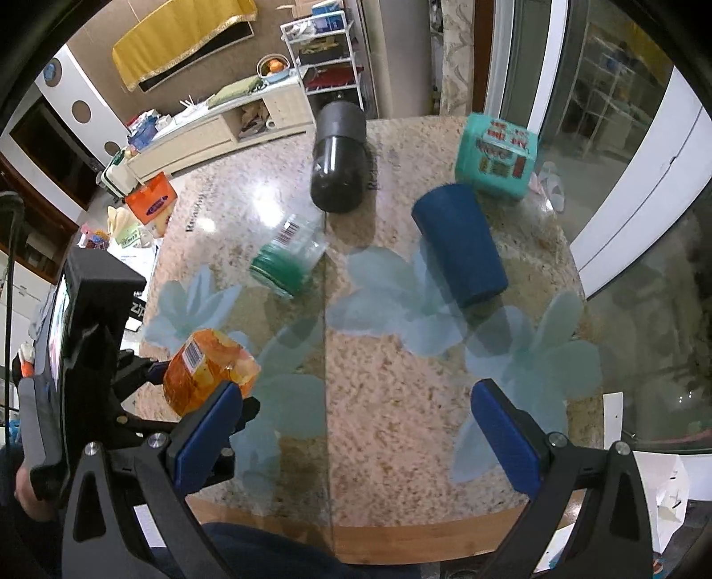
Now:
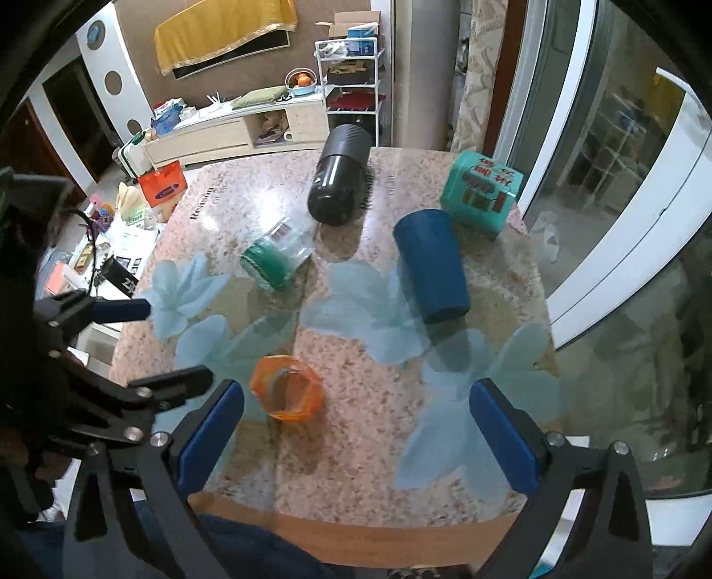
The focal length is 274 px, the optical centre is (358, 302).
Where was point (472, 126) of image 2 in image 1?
[458, 85]
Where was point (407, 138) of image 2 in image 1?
[393, 106]
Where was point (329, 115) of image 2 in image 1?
[309, 95]
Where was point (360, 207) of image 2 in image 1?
[368, 188]
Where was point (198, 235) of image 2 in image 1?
[198, 248]
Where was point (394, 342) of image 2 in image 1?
[431, 332]
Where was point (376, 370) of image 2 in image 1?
[417, 365]
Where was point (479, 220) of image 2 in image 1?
[499, 187]
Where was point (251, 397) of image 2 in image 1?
[288, 415]
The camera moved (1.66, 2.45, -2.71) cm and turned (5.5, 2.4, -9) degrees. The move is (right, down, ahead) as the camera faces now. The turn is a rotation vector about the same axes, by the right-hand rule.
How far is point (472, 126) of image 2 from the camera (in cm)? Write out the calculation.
Match in image 1: (458, 85)
Lens distortion: too large to triangulate
Depth ≈ 115.6 cm
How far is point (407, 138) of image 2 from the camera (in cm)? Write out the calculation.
Match in image 1: (393, 106)
Lens distortion: too large to triangulate
Depth ≈ 143.9 cm
